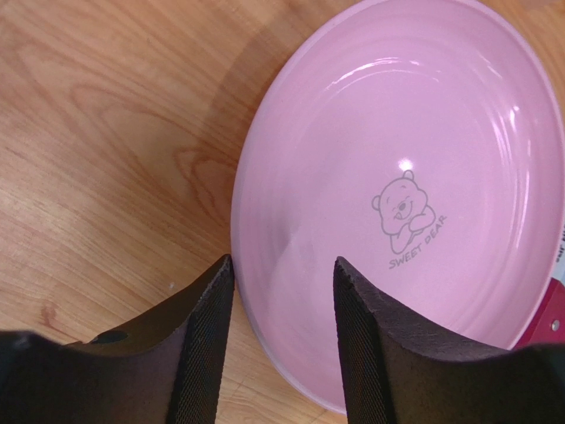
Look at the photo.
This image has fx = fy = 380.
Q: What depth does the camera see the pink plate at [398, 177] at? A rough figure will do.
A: 19cm.
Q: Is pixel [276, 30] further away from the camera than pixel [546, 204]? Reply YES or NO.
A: NO.
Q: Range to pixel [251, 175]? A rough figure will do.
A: 16cm.
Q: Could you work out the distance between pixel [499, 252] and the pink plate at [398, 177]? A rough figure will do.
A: 9cm.
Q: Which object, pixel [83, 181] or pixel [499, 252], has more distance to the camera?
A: Pixel [499, 252].
